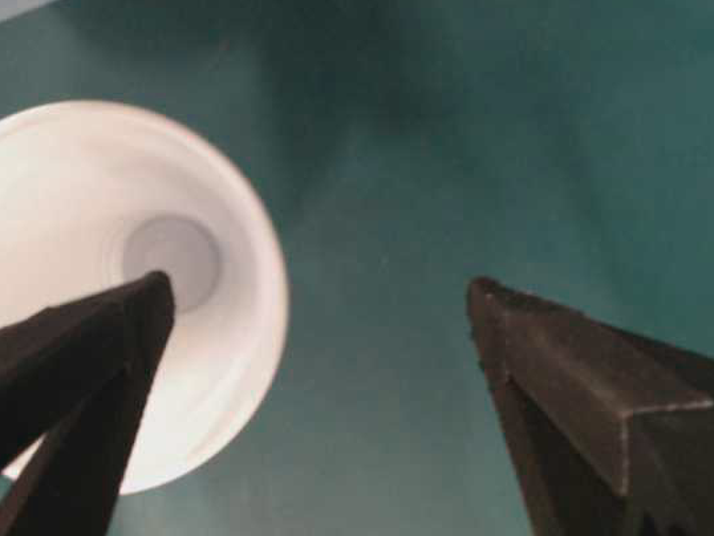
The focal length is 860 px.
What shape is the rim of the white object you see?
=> Round.
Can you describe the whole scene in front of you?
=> I'm looking at a plain dark green surface with a white, round, hollow object on the left, which looks like a cup or bowl. Two dark gripper fingers reach in from the lower left and lower right, and the left one overlaps the white object. A small pale strip shows in the top left corner.
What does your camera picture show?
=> It shows a white, round, cup-like object on a dark green surface, with two dark gripper fingers in the lower part of the view.
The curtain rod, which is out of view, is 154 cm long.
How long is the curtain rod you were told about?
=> The curtain rod is 154 cm long.
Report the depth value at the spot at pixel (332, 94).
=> 24.3 centimetres.
